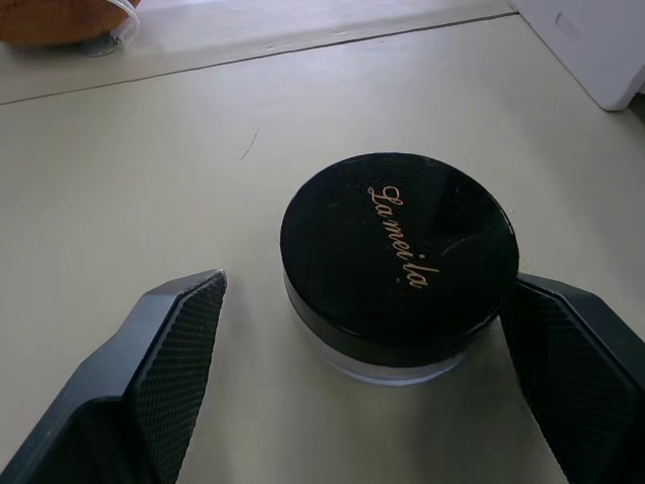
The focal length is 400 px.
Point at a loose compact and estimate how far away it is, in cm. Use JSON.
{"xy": [398, 258], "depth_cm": 7.9}
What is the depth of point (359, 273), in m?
0.077
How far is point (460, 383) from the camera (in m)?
0.093
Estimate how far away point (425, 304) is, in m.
0.076
